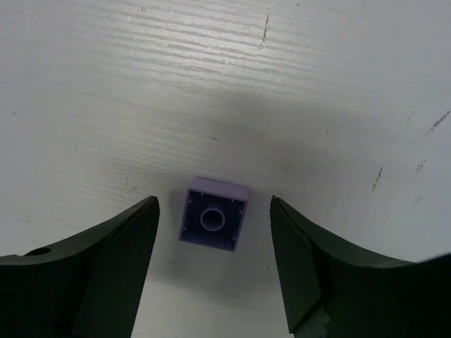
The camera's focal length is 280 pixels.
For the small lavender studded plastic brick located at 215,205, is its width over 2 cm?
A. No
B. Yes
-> B.
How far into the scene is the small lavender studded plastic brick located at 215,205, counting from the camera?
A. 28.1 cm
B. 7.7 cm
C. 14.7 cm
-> C.
